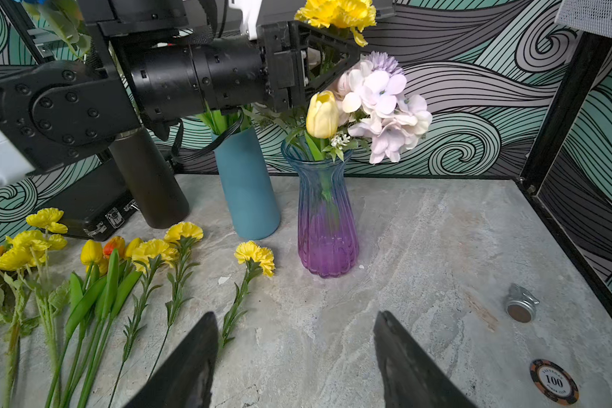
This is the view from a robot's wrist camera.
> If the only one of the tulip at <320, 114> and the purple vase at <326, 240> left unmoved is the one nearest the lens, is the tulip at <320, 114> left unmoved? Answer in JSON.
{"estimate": "yes"}
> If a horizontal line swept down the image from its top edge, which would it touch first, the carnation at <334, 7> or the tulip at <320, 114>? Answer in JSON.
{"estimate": "the carnation"}
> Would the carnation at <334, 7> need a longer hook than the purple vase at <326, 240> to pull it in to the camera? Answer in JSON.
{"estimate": "no"}
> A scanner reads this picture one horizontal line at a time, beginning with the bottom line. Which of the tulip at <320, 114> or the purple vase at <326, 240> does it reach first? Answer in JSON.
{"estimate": "the purple vase"}
